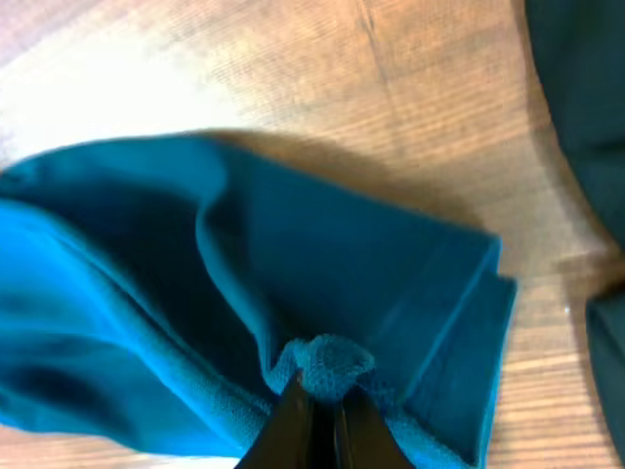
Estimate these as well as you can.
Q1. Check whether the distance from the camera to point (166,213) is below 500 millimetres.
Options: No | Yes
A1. Yes

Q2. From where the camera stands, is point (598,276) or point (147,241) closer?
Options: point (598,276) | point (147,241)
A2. point (598,276)

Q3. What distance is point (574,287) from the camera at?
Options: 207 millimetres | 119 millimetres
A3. 207 millimetres

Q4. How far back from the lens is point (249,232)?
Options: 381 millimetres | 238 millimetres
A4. 238 millimetres

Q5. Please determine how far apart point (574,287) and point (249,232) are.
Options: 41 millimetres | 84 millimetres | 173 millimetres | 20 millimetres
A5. 173 millimetres

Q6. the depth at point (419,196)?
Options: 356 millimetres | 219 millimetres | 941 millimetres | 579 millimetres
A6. 219 millimetres

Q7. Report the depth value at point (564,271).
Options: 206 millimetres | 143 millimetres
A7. 206 millimetres

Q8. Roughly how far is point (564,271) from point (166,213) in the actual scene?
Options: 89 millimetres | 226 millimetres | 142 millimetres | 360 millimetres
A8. 226 millimetres

